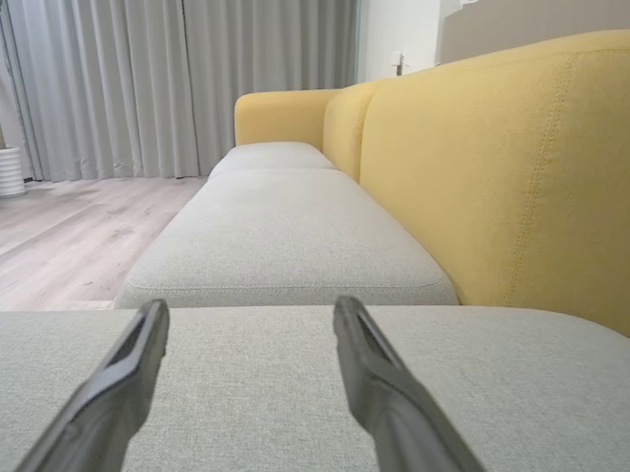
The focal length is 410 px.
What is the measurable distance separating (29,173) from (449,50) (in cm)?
362.5

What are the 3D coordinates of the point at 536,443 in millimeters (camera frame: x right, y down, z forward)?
(147, 139, 282)

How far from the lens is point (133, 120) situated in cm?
347.4

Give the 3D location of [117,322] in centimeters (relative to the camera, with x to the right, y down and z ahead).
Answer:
(-21.4, 9.4, 40.9)

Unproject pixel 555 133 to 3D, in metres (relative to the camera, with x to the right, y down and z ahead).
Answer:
(0.291, -0.124, 0.562)

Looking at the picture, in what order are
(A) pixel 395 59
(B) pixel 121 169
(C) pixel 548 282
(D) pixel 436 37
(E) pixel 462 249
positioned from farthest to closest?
(B) pixel 121 169 > (A) pixel 395 59 > (D) pixel 436 37 > (E) pixel 462 249 > (C) pixel 548 282

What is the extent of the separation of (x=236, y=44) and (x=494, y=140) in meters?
3.235

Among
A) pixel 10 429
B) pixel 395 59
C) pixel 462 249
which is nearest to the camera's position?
pixel 10 429

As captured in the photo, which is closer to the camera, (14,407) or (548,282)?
(14,407)

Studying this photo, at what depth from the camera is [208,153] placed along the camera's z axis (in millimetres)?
3617

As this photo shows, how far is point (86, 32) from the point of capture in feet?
10.634

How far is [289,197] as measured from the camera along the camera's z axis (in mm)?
1050

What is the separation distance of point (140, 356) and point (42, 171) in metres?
4.271

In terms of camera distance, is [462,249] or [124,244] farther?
[124,244]

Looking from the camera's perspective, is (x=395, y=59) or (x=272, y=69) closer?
(x=395, y=59)

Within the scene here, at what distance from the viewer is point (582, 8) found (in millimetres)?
964

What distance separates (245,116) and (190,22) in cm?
119.9

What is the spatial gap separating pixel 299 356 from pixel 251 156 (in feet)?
5.656

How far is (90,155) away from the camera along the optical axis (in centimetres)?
351.2

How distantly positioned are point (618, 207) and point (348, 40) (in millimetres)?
3310

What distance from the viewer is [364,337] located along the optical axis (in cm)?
9.4

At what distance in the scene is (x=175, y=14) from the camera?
3287 mm

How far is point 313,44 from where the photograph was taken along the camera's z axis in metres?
3.476
